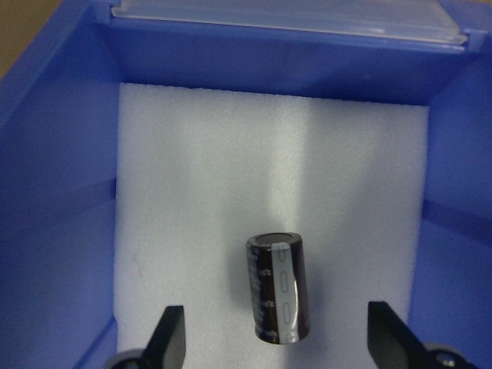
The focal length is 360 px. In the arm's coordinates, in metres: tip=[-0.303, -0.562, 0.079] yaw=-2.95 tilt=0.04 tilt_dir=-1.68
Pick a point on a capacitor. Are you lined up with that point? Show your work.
Capacitor: pixel (275, 255)
Going straight down, the gripper lands at: (271, 298)
Gap right in the picture ≈ 0.002 m
Gap up in the picture ≈ 0.022 m
Picture right, in the arm's axes = (cos(yaw), sin(yaw)) = (cos(-2.95), sin(-2.95)) = (-0.982, -0.190)
Picture up, in the arm's axes = (-sin(yaw), cos(yaw)) = (0.190, -0.982)
Move = gap right * picture right + gap up * picture up = 0.002 * (-0.982, -0.190) + 0.022 * (0.190, -0.982) = (0.002, -0.022) m
Target = tip + move = (-0.303, -0.562) + (0.002, -0.022) = (-0.301, -0.584) m
Length of the move = sqrt(0.002^2 + (-0.022)^2) = 0.022 m
Lined up (within 0.02 m)? 0.022 >= 0.02, so no
